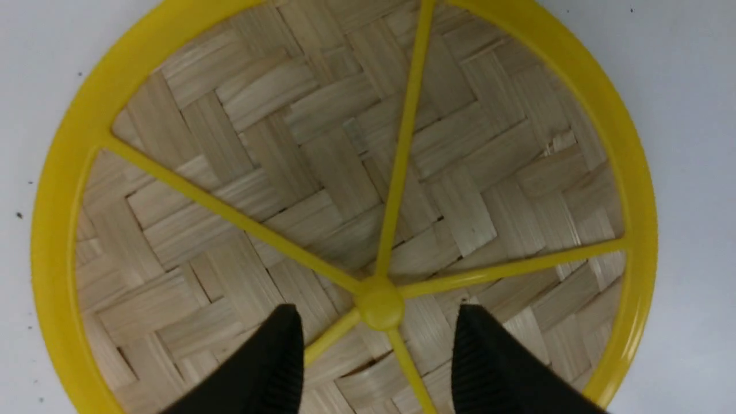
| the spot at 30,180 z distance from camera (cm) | 17.5 |
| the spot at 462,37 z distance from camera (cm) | 17.5 |
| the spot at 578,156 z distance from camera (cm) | 18.4 |
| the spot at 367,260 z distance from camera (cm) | 16.9 |
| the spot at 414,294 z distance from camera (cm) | 17.1 |
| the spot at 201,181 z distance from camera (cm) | 16.7 |
